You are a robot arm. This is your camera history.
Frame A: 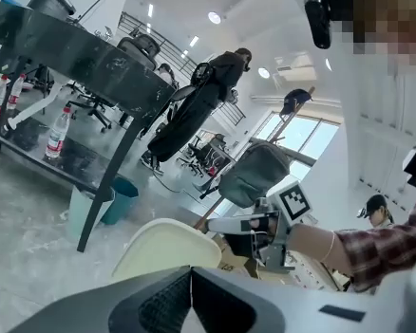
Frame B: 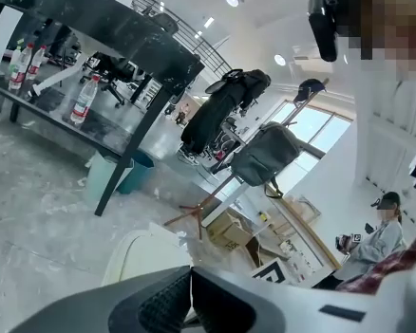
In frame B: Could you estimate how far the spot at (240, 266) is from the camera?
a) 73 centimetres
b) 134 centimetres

b) 134 centimetres

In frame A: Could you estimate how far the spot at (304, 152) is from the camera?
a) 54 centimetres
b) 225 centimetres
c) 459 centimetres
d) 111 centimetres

c) 459 centimetres

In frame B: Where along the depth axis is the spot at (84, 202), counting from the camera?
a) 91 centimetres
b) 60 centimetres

b) 60 centimetres

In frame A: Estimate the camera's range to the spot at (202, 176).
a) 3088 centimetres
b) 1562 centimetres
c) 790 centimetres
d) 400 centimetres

d) 400 centimetres

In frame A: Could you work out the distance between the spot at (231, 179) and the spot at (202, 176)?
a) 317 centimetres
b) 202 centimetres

a) 317 centimetres

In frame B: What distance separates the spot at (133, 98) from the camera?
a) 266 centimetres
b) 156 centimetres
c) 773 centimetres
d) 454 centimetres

a) 266 centimetres

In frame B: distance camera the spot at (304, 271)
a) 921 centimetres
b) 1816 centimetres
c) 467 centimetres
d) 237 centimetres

d) 237 centimetres

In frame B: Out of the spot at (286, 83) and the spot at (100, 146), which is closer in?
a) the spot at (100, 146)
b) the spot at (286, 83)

a) the spot at (100, 146)

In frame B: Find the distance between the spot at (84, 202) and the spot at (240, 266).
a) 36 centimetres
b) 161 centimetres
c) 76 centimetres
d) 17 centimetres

b) 161 centimetres

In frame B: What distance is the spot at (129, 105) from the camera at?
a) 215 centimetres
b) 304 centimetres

a) 215 centimetres

